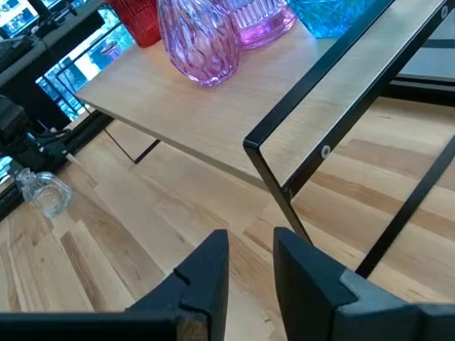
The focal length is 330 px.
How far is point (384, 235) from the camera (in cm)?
28.4
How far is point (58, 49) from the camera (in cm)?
98.7
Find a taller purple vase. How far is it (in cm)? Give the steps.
Location: (197, 31)
Endpoints: (164, 43), (237, 43)
Apparent span = 237 − 164 = 73 px
Actual span ≈ 5.8 cm
Depth = focal length × actual span ÷ apparent span = 330 × 5.8 ÷ 73 = 26.2 cm
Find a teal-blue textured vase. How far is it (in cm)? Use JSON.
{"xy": [328, 16], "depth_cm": 22.8}
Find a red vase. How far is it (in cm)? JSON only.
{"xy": [131, 15], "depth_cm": 42.5}
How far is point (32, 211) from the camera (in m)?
0.63
